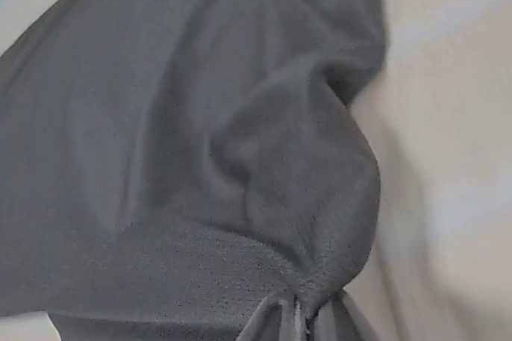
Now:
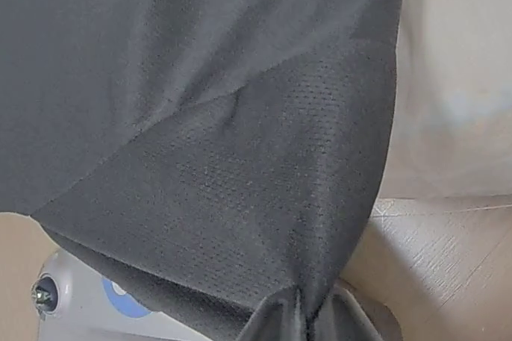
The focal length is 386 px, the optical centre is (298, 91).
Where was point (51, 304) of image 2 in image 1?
out of view
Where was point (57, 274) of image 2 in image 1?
out of view
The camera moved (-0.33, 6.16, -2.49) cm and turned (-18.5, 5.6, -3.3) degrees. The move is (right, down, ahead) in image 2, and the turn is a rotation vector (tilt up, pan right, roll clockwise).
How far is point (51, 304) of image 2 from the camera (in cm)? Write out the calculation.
Match in image 1: out of view, so can't triangulate
Depth by eye: about 38.5 cm
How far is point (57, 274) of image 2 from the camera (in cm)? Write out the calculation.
Match in image 1: out of view, so can't triangulate
Depth by eye: about 39.5 cm
